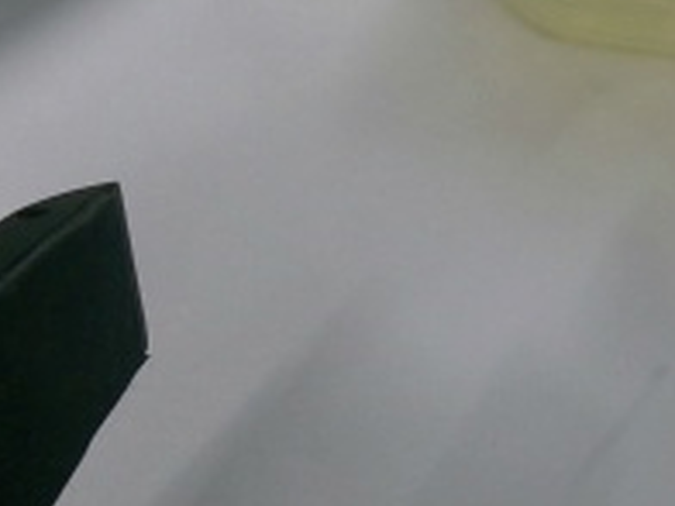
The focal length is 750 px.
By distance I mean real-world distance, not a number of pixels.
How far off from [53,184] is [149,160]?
1.9cm

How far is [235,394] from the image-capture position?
0.131m

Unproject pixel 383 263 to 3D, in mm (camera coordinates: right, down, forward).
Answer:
(9, 2, 139)

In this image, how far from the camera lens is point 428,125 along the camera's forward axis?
153mm

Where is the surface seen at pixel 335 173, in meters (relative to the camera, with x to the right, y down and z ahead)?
(0.000, -0.016, 0.150)

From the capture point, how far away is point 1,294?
73mm

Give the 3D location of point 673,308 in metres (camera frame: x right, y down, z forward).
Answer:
(0.060, 0.010, 0.128)

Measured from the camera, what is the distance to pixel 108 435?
0.428 feet

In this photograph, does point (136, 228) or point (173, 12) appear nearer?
point (136, 228)

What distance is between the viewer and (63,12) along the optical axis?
178mm

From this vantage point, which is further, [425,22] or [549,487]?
[425,22]

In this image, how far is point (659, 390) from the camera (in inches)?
4.79

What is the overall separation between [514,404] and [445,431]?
0.041 feet

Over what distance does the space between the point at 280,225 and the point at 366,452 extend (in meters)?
0.047

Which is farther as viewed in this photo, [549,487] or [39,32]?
[39,32]

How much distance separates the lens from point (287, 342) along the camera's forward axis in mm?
134

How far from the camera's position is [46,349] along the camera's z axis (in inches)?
3.08

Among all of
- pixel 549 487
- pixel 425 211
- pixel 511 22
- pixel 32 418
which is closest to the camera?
pixel 32 418

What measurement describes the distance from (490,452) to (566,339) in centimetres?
2.4

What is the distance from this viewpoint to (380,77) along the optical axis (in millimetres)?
160

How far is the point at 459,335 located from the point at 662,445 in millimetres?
38

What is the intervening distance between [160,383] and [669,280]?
92 millimetres

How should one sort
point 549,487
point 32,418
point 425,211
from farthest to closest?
point 425,211 > point 549,487 > point 32,418
